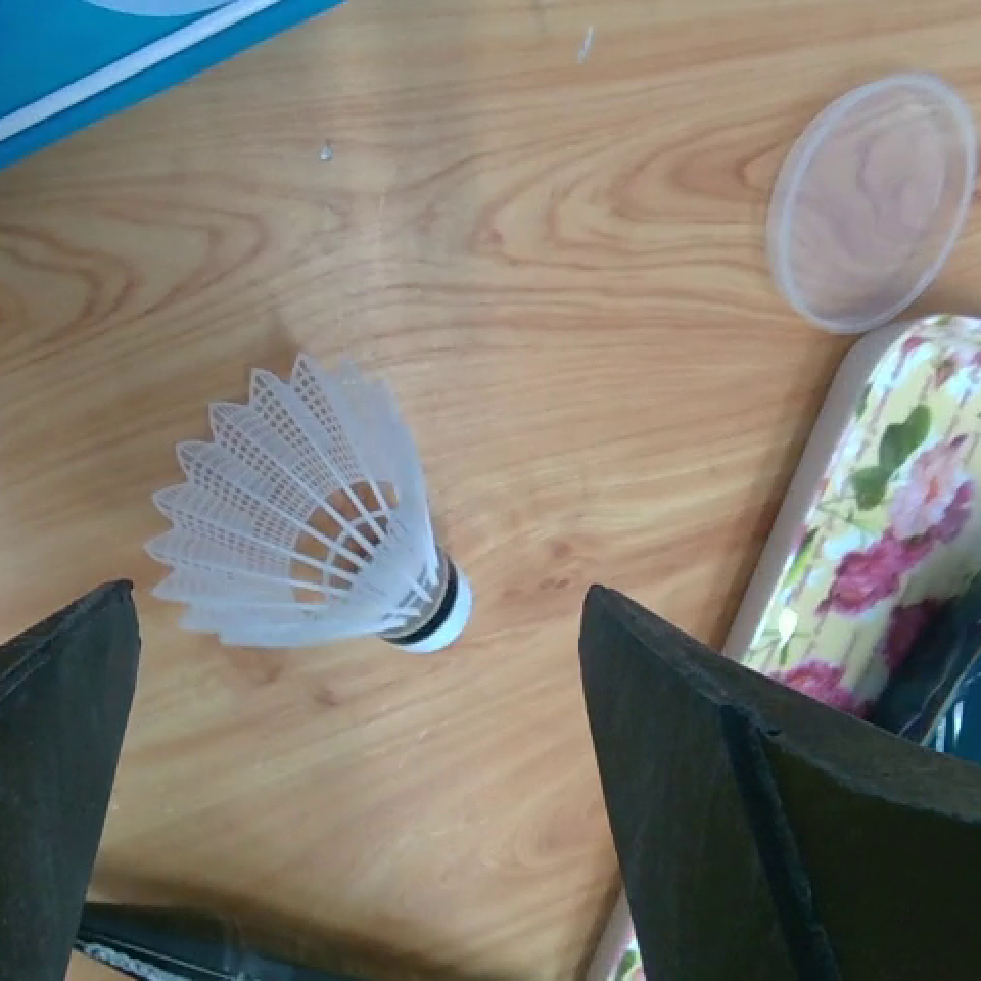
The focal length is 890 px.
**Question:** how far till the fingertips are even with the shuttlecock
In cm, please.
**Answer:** About 4.0 centimetres.

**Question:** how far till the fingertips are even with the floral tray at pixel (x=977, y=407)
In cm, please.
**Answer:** About 12.5 centimetres.

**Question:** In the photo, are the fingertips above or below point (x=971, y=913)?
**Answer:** The fingertips appear above point (x=971, y=913) in the photo.

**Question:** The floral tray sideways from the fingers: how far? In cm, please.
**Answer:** Should be 20.3 centimetres right.

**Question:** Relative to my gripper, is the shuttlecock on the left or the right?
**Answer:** Left, as far as I can tell.

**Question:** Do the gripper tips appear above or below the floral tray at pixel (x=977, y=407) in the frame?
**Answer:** The gripper tips appear below the floral tray at pixel (x=977, y=407) in the frame.

